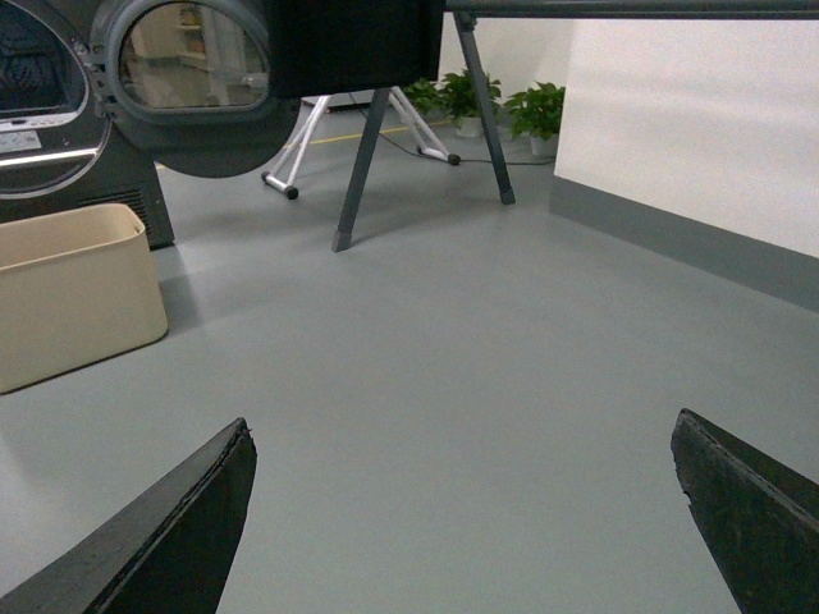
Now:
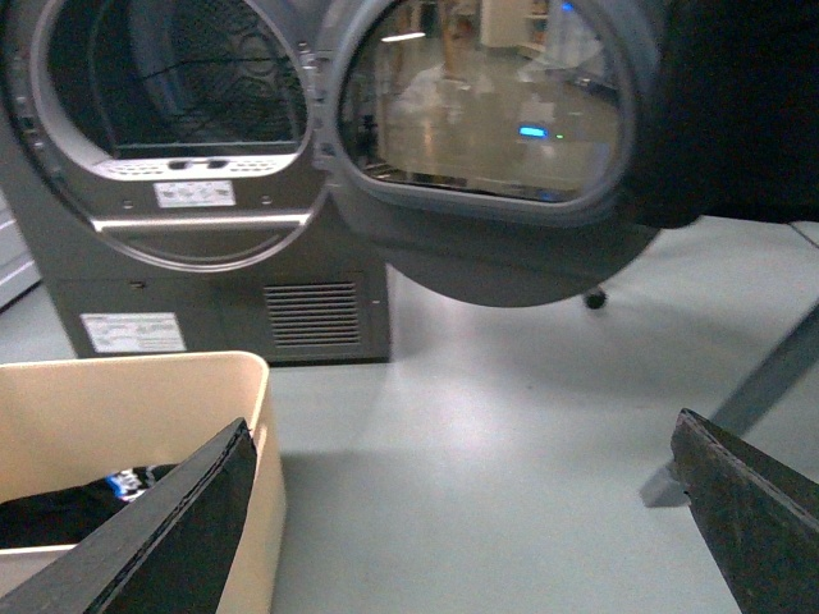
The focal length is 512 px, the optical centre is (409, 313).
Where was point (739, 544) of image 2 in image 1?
on the gripper
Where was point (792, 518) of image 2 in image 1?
on the gripper
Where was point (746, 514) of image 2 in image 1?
on the gripper
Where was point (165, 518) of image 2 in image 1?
on the gripper
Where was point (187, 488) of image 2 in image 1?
on the gripper
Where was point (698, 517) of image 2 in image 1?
on the gripper
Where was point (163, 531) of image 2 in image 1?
on the gripper
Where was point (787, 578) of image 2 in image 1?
on the gripper
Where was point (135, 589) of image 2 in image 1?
on the gripper
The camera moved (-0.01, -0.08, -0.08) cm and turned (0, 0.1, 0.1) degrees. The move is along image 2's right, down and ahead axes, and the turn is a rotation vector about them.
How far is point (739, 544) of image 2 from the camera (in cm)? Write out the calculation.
Same point in image 1: it moves with the camera, so can't triangulate
Depth ≈ 8.2 cm
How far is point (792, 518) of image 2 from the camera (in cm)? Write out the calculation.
Same point in image 1: it moves with the camera, so can't triangulate
Depth ≈ 7.1 cm
